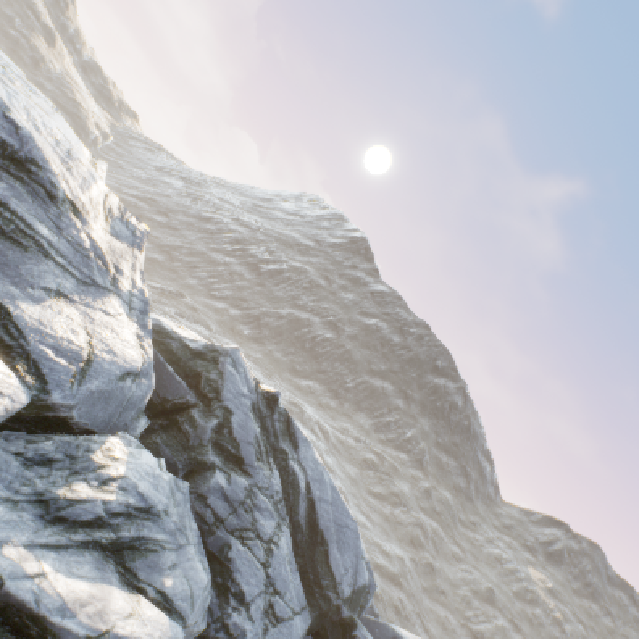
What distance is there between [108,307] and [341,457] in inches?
2259

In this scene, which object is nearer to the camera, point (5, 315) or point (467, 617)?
point (5, 315)

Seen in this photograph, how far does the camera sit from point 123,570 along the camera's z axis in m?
11.2

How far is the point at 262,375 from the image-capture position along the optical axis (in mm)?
71087

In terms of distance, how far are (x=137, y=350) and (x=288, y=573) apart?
950 cm

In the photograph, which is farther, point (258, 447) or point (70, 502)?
point (258, 447)

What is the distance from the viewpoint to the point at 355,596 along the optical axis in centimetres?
2162

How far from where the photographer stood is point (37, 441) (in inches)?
459

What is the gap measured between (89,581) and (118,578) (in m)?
0.98

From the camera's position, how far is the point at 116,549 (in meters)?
11.4

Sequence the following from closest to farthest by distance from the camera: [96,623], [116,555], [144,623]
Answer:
[96,623] → [144,623] → [116,555]

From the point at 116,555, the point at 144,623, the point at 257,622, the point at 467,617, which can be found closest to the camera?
the point at 144,623

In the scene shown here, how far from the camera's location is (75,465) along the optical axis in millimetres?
11863

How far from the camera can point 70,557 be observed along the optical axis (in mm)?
10122

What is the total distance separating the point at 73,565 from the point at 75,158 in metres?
12.1

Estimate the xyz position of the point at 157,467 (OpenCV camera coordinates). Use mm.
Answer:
(-4639, 4206, 14276)

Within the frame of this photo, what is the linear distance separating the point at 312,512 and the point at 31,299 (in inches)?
556

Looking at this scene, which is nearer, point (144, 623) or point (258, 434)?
point (144, 623)

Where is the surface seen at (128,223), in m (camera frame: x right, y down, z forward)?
(-6.90, -3.40, 18.19)

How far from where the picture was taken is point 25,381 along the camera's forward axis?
10.4 meters

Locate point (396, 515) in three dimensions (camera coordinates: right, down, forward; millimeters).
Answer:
(9553, 25213, 66058)

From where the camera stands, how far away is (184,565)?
12.8 metres

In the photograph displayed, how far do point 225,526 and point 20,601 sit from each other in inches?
327
